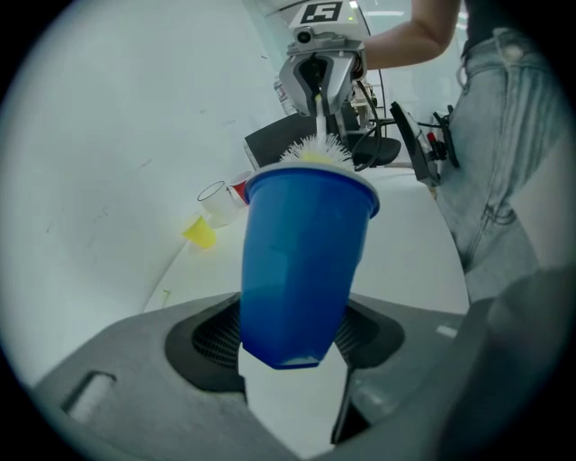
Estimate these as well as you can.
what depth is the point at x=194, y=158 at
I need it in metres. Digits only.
0.377

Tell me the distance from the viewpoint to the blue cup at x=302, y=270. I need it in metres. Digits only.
0.050

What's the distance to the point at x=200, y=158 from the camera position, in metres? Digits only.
0.396

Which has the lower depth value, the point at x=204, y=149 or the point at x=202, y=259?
point at x=202, y=259

